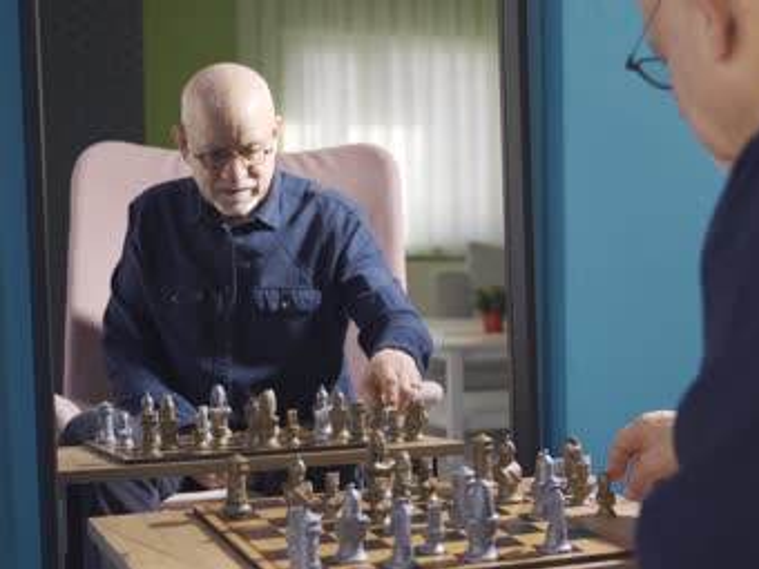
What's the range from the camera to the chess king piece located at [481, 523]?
~188.7 cm
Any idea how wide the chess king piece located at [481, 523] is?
~3.0 cm
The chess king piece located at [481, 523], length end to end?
~8.0 cm
